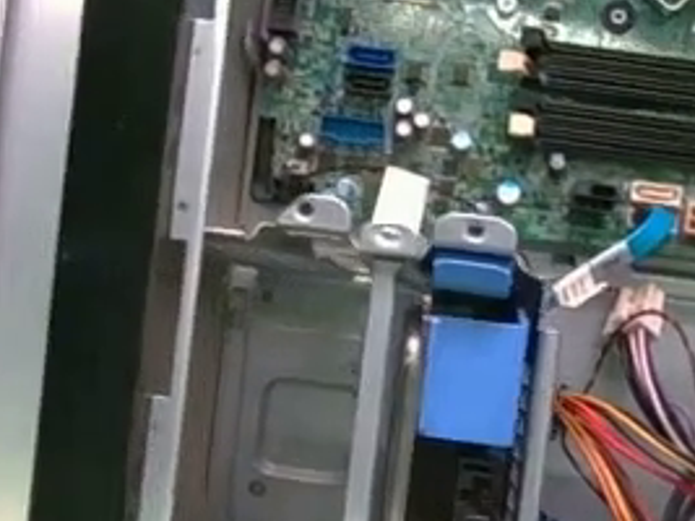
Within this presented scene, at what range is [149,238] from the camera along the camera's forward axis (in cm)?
20.8

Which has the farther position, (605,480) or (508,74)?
(508,74)

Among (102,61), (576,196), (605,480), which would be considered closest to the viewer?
(102,61)

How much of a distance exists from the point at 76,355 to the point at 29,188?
0.20 meters

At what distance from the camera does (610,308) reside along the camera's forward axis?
1.187 feet

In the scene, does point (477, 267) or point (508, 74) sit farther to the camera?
point (508, 74)

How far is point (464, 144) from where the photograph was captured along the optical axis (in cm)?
35.4

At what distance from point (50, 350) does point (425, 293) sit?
0.08 metres

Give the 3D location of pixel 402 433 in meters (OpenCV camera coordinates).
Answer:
(0.012, 0.038, 0.225)

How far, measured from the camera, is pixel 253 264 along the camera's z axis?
351 mm

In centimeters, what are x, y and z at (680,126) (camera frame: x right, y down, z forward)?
(11.4, -4.6, 34.9)

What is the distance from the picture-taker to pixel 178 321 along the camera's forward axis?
21.4 cm

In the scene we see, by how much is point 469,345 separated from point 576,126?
159 millimetres

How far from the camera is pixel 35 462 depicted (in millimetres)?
206

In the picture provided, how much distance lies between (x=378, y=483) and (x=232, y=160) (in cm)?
15.6

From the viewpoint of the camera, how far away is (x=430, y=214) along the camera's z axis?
0.36 meters

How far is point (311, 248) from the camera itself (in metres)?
0.25

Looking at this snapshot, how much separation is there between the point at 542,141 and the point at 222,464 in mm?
162

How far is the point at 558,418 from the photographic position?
0.32 meters

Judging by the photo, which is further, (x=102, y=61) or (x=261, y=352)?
(x=261, y=352)

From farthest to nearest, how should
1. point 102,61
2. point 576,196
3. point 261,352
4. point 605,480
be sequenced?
point 261,352
point 576,196
point 605,480
point 102,61

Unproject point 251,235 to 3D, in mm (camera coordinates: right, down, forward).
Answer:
(-20, -5, 224)

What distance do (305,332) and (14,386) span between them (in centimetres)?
10.9
